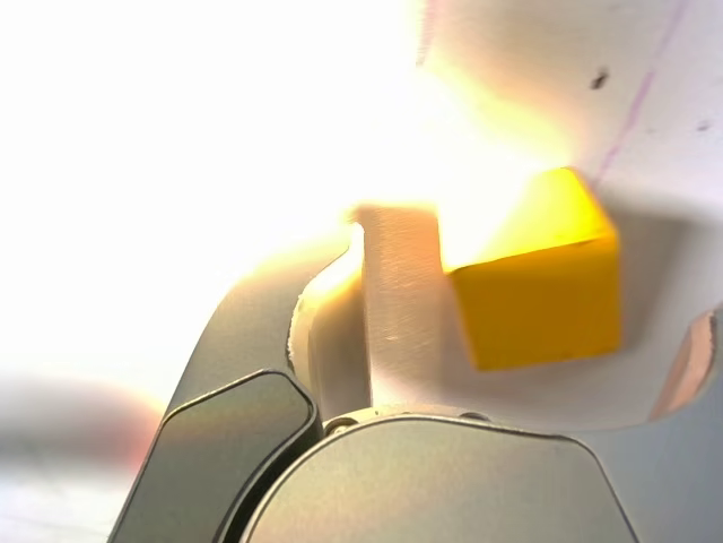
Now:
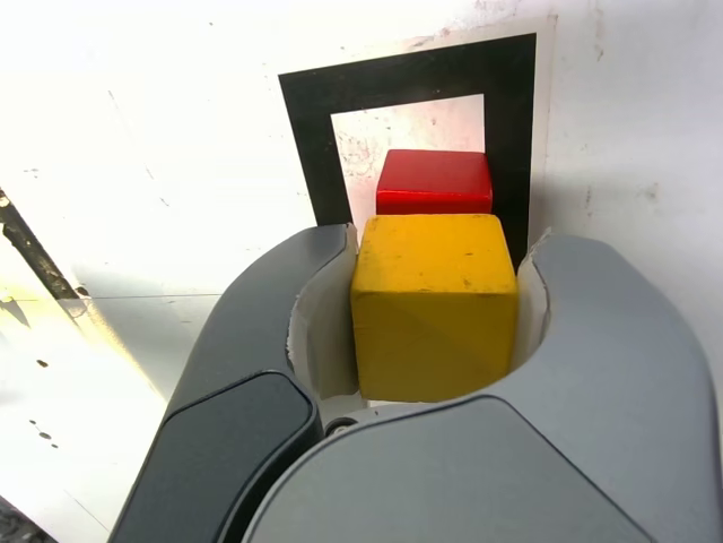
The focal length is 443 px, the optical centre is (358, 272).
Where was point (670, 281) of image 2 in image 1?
out of view
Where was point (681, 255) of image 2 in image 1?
out of view
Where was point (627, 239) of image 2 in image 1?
out of view
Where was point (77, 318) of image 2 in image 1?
out of view
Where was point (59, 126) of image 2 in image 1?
out of view
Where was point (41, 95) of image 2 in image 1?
out of view
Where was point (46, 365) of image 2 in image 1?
out of view
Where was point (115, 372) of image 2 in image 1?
out of view
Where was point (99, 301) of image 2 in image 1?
out of view
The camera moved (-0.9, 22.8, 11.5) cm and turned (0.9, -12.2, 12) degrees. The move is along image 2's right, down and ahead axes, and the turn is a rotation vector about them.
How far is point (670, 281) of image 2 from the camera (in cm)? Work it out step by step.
In image 1: out of view, so can't triangulate
Depth by eye: about 20.1 cm
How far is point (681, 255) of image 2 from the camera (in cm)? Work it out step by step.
In image 1: out of view, so can't triangulate
Depth by eye: about 19.3 cm
